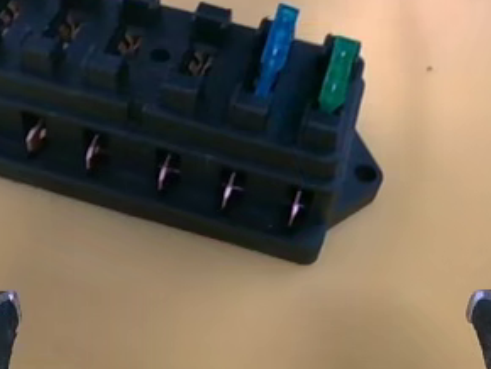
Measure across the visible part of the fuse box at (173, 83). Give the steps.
Real size ≈ 5.2 cm
Edges: (135, 215), (195, 8)
Size in the image = √((195 − 135)² + (215 − 8)²) = 216 px
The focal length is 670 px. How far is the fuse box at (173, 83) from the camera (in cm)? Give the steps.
Depth = focal length × real size ÷ size in the image = 670 × 5.2 ÷ 216 = 16.1 cm
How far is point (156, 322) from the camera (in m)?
0.15
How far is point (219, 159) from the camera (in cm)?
14.6
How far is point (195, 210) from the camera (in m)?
0.15
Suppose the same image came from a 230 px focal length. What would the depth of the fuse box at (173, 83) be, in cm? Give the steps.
Depth = focal length × real size ÷ size in the image = 230 × 5.2 ÷ 216 = 5.5 cm
